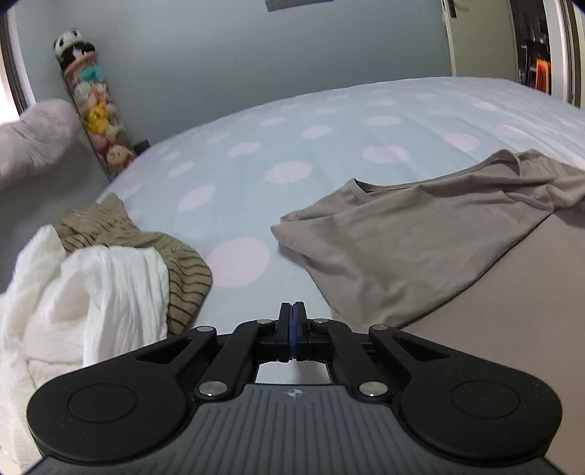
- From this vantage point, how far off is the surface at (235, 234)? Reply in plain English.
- From the viewpoint of this photo, the surface at (235, 234) is 12.1 inches away.
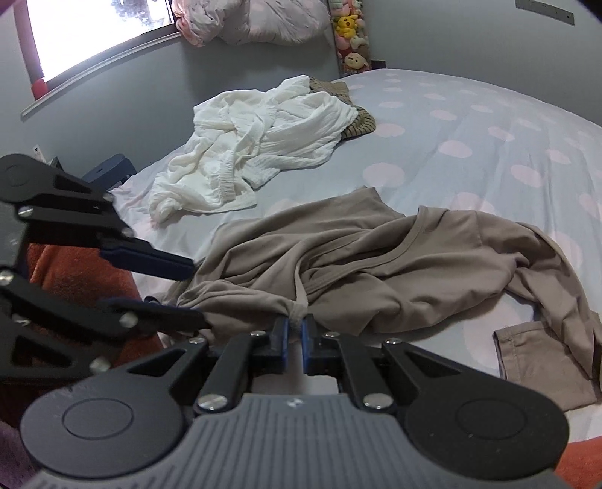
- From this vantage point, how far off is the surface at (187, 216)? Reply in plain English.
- From the viewpoint of this photo, the surface at (187, 216) is 17.0 inches away.
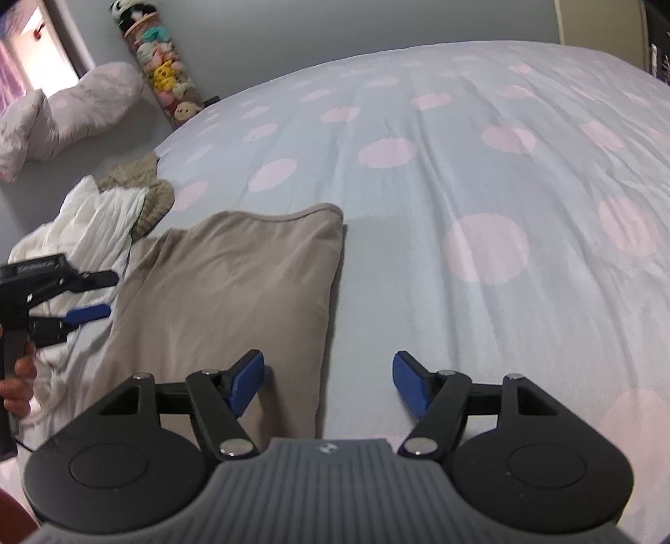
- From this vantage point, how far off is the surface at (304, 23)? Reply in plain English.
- From the viewpoint of this photo, the surface at (304, 23) is 50.7 inches away.
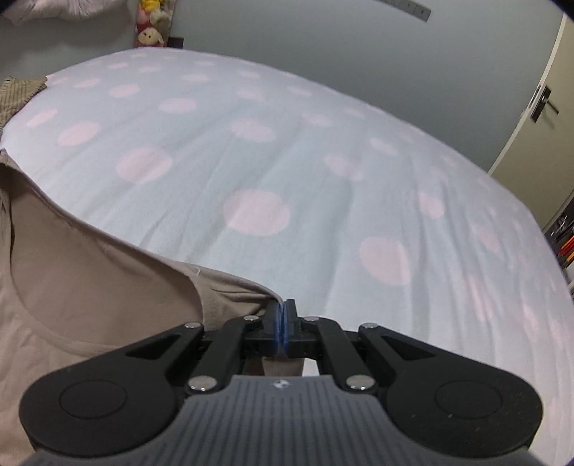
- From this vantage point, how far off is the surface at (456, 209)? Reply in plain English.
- From the viewpoint of this photo, the surface at (456, 209) is 16.5 inches away.
